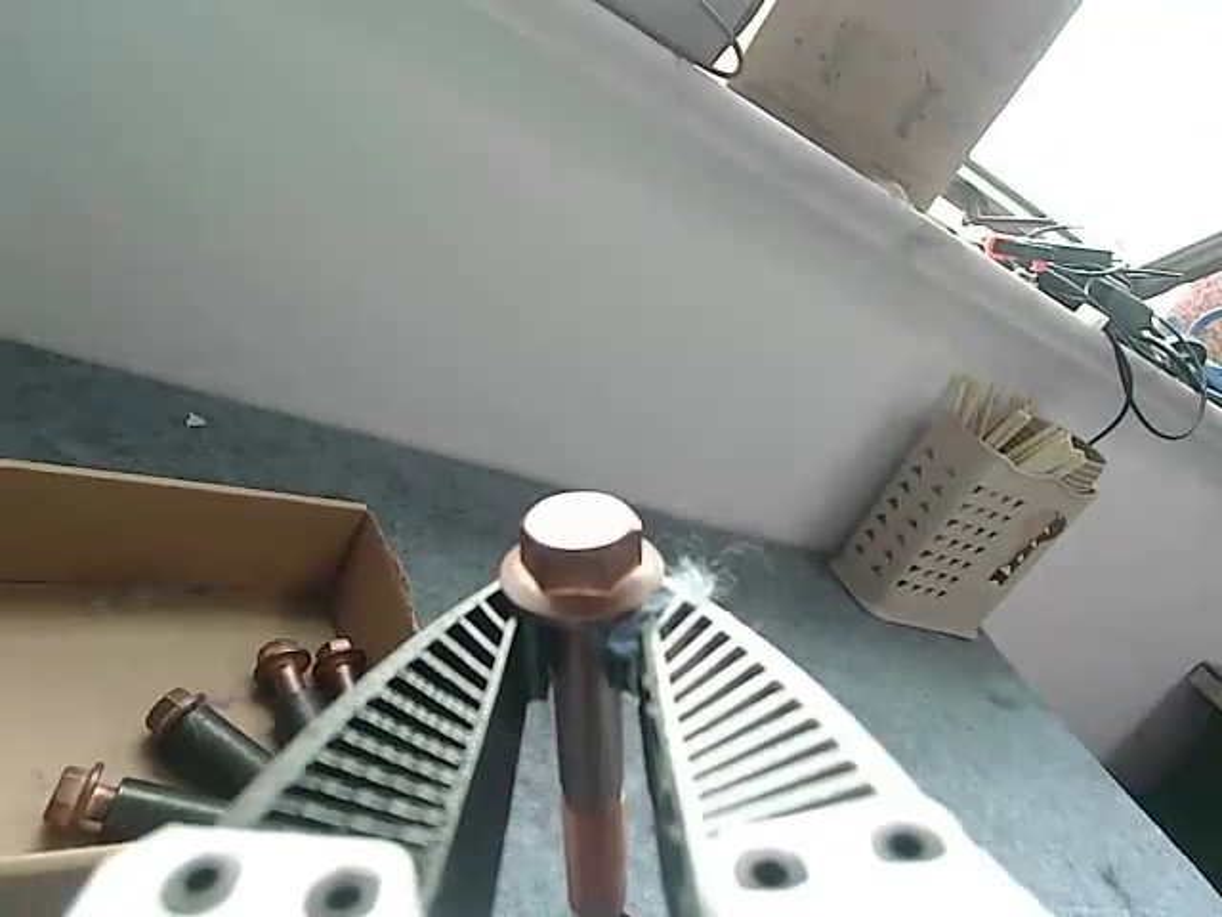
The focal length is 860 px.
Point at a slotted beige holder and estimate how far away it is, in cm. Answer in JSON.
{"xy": [965, 518], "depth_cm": 62.0}
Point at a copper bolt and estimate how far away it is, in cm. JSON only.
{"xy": [583, 734], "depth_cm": 12.5}
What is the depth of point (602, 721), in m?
0.124
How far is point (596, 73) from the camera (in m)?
0.420
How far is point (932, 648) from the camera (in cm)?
67.0
